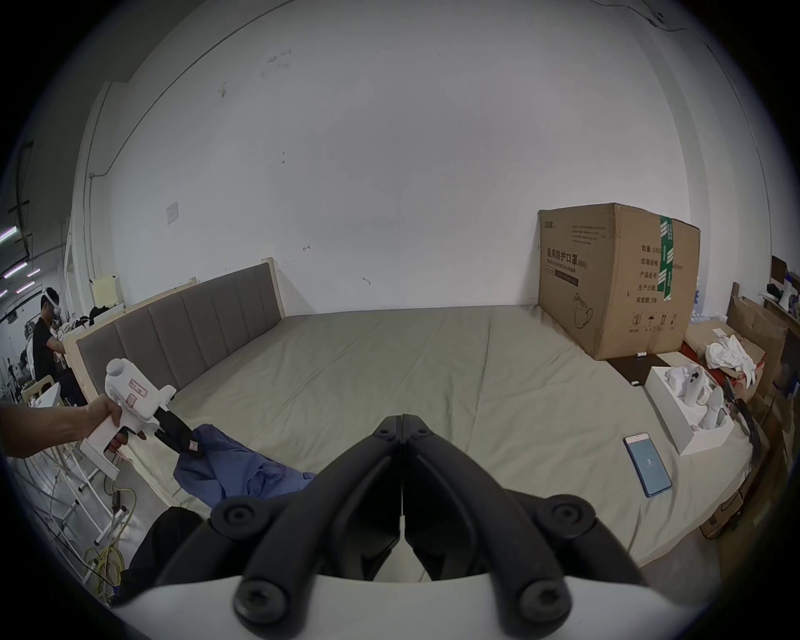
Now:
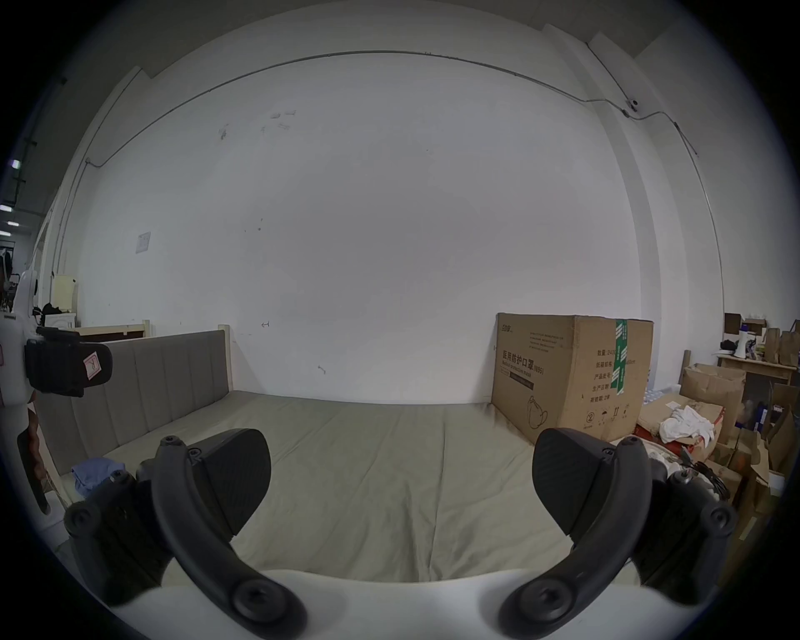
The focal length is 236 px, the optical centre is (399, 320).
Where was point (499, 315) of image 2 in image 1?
[540, 213]
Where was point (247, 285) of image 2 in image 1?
[282, 216]
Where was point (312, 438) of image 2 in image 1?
[360, 342]
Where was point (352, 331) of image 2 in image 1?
[391, 238]
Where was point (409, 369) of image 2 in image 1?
[452, 271]
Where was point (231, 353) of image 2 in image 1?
[278, 283]
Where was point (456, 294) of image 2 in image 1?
[494, 191]
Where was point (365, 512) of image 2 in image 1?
[407, 403]
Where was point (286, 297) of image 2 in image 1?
[322, 217]
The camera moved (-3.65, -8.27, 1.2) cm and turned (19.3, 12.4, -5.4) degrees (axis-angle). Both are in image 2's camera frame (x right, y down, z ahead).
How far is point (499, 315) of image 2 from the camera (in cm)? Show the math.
Same point in image 1: (540, 213)
Lens distortion: too large to triangulate
Estimated depth ~ 119.3 cm
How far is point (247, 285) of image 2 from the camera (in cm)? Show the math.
Same point in image 1: (282, 216)
Lens distortion: too large to triangulate
Estimated depth ~ 114.6 cm
